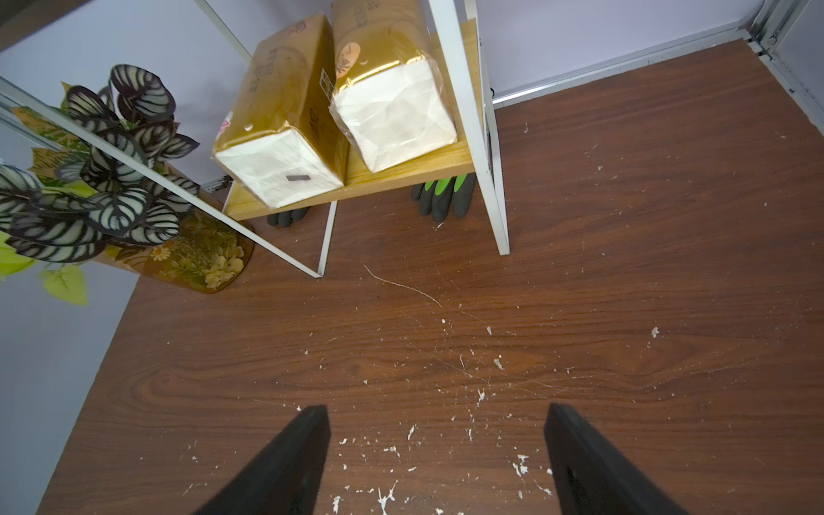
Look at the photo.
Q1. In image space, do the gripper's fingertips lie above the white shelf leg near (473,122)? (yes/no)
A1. no

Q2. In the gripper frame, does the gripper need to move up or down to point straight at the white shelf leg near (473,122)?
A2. up

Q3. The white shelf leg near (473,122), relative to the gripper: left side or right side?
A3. right

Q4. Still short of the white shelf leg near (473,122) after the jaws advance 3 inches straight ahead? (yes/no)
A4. yes

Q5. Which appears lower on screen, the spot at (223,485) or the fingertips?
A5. the spot at (223,485)

